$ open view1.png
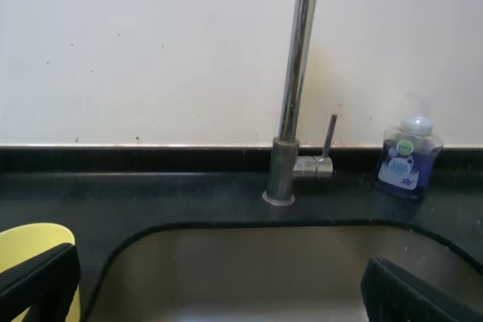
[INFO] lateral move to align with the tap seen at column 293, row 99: right: 6.5cm
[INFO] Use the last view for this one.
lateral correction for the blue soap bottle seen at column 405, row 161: right: 22.9cm
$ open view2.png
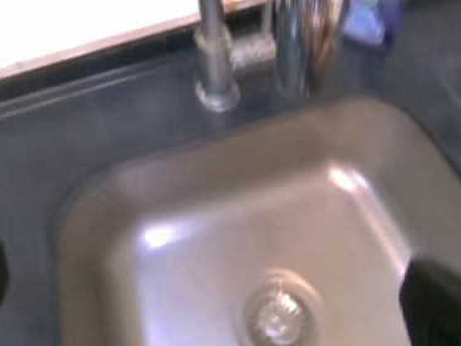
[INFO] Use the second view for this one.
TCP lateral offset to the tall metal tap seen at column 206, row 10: left: 1.9cm
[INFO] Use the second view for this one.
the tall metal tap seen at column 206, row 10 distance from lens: 36.2cm
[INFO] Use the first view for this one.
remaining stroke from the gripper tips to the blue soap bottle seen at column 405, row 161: 27.4cm
